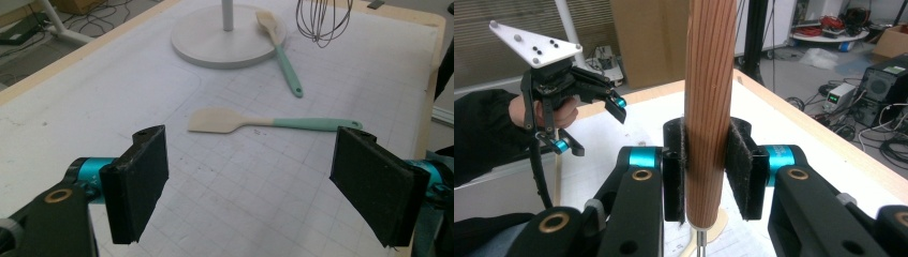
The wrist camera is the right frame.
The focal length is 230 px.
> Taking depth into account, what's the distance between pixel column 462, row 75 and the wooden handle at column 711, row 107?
283.6cm
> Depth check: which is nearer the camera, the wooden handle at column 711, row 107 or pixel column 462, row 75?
The wooden handle at column 711, row 107
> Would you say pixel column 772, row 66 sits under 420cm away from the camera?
Yes
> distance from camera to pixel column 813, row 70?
216.8cm
